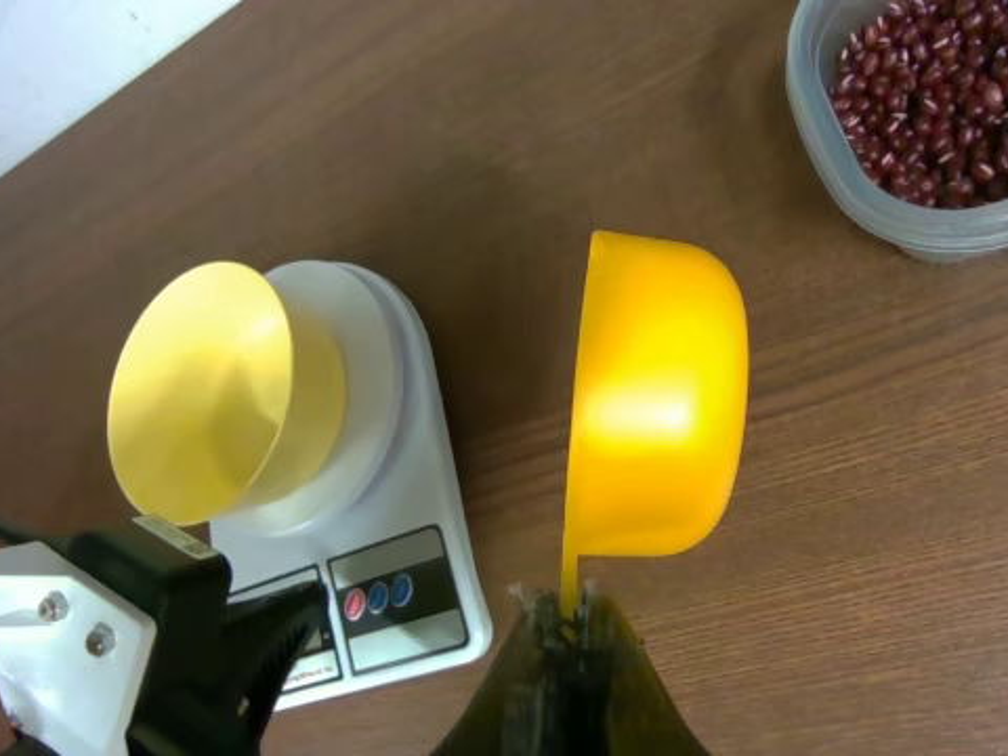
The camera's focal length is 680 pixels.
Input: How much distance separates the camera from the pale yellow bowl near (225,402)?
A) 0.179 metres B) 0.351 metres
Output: B)
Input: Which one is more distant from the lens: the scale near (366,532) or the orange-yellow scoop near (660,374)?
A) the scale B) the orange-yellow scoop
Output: A)
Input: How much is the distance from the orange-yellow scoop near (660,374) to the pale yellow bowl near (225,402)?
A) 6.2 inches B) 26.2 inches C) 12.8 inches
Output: C)
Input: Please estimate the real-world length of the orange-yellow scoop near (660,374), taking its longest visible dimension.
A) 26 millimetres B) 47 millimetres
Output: B)
